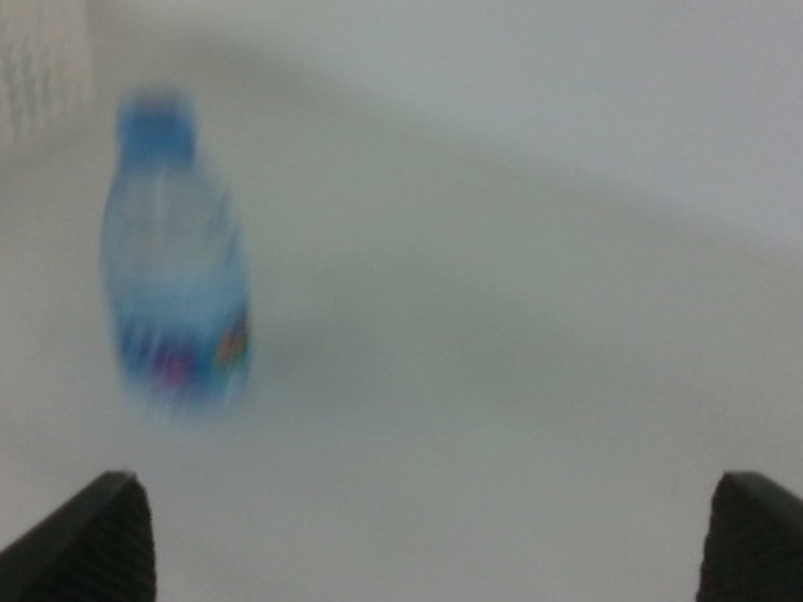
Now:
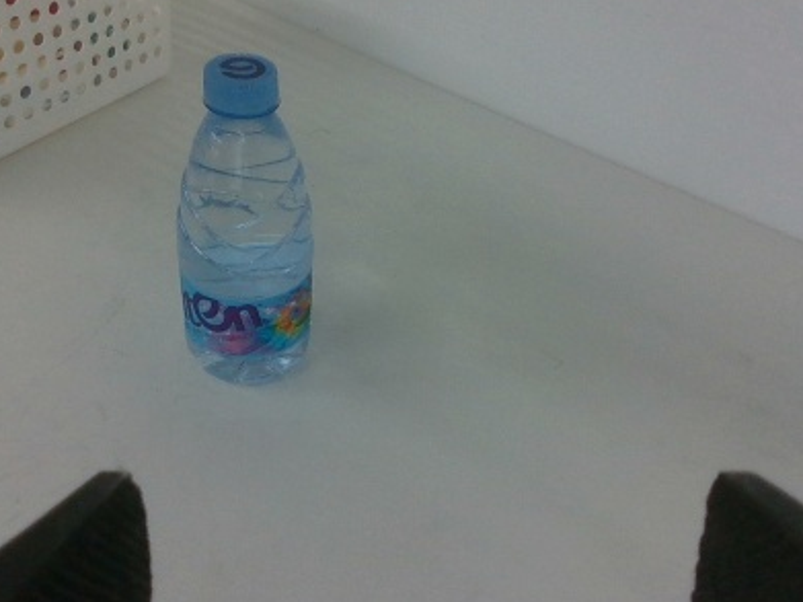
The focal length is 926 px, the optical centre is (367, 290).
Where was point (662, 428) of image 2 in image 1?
[611, 444]
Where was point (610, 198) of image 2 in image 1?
[552, 209]
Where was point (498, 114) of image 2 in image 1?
[437, 127]
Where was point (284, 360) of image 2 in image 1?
[221, 393]
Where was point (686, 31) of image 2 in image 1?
[620, 39]
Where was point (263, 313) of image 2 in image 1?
[196, 346]
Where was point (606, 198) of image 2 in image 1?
[548, 209]
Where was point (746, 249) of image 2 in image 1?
[689, 256]
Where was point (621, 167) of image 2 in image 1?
[562, 177]
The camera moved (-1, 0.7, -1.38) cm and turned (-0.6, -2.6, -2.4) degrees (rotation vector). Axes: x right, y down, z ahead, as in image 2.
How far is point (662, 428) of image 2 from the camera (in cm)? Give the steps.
Same point in image 1: (611, 444)
Lens distortion: small
Without the rotation = (611, 444) rotated by (0.6, 2.6, 2.4) degrees = (649, 447)
Shift in y = 447 - 428 = 19 px
Pixels from centre = 447 - 290 = 157 px
Depth = (focal length × move down - pixels from centre × move ahead) / shift = (926 × 0.7 - 157 × (-1.38)) / 19 = (648.2 - (-216.66)) / 19 = 864.86 / 19 = 45.5 cm
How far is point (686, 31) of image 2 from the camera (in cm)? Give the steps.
Same point in image 1: (620, 39)
Lens distortion: small
Without the rotation = (620, 39) rotated by (0.6, 2.6, 2.4) degrees = (677, 37)
Shift in x = 677 - 686 = -9 px, too small to triangulate
Estimated depth ≈ 58.2 cm
